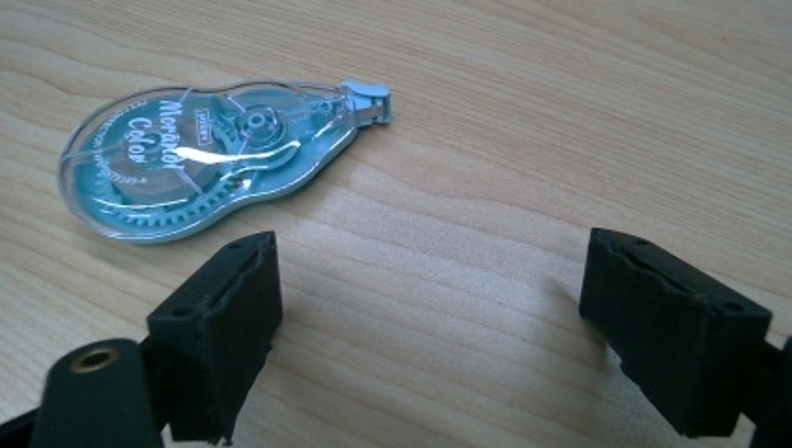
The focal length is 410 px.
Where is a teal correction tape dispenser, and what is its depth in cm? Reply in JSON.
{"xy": [185, 154], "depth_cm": 11.2}
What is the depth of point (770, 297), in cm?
10.6
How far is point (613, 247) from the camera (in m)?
0.079
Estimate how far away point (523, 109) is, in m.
0.138
